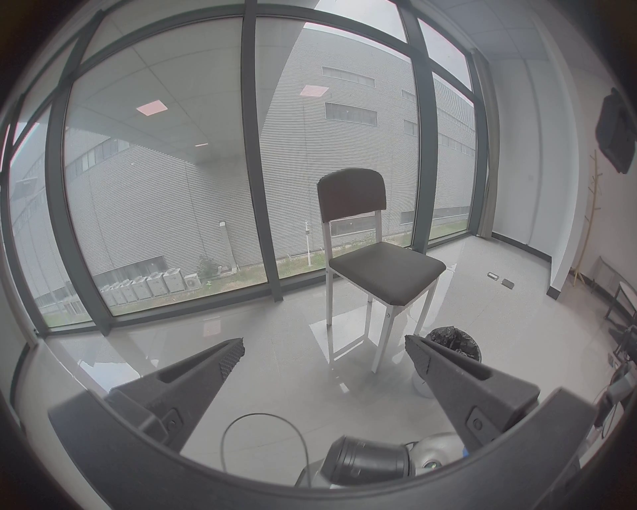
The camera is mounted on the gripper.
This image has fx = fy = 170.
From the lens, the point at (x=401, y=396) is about 0.539 m away.
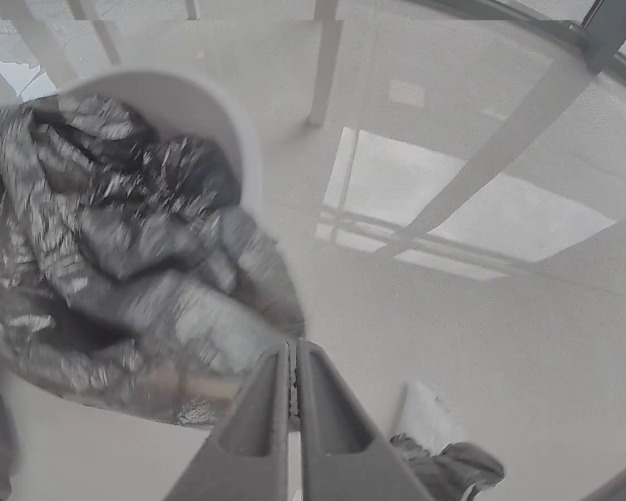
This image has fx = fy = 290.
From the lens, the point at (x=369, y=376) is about 0.360 m away.
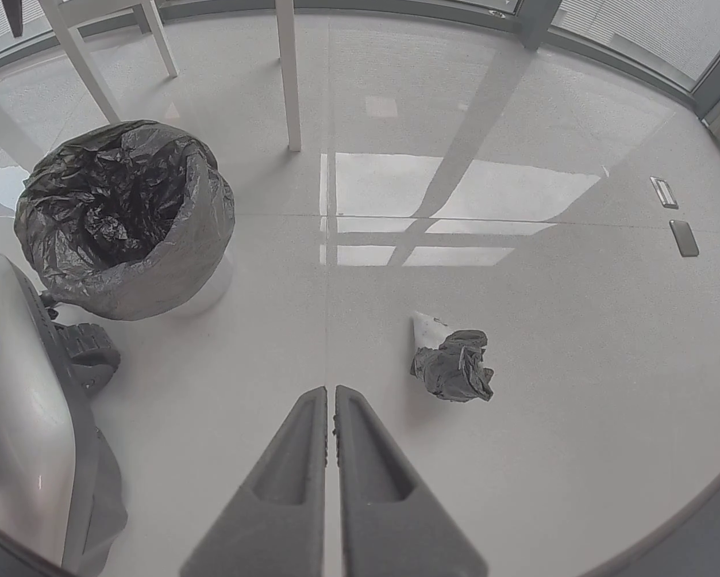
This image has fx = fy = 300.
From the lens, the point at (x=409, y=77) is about 0.697 m away.
